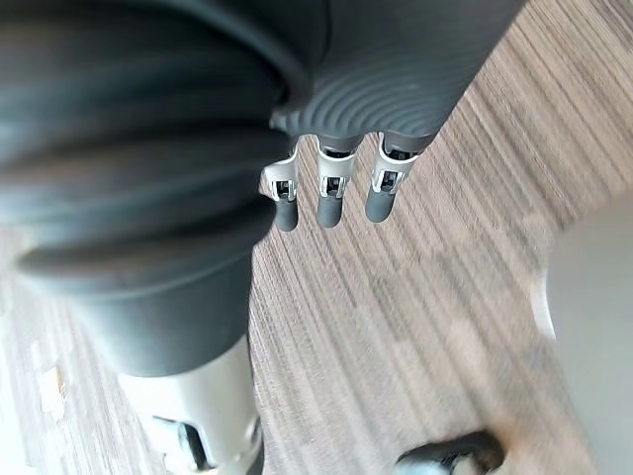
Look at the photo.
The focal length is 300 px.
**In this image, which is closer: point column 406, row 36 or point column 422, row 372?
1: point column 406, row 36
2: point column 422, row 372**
1

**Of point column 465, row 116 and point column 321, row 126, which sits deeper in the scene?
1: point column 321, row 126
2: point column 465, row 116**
2

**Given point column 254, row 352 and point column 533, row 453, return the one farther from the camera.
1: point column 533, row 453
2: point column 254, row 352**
2

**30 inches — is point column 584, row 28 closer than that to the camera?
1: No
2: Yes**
2

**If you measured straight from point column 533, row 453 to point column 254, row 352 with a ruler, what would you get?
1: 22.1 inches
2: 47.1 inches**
1

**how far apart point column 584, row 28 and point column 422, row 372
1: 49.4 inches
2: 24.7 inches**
2

